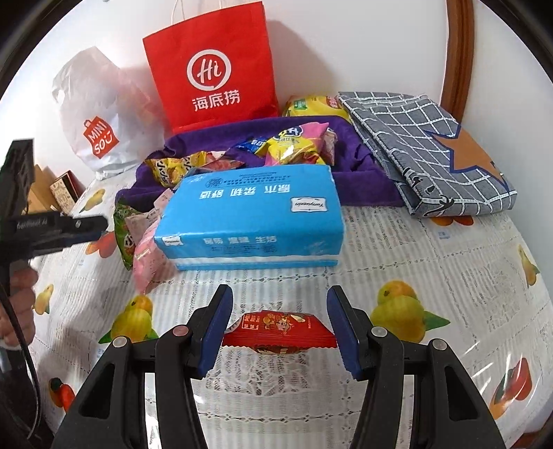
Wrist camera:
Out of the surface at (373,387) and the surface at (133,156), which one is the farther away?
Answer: surface at (133,156)
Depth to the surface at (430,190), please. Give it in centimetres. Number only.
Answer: 19.0
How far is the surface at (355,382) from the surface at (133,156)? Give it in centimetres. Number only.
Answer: 53.2
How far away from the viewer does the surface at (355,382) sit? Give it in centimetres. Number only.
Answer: 11.2
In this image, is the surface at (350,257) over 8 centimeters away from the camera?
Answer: Yep
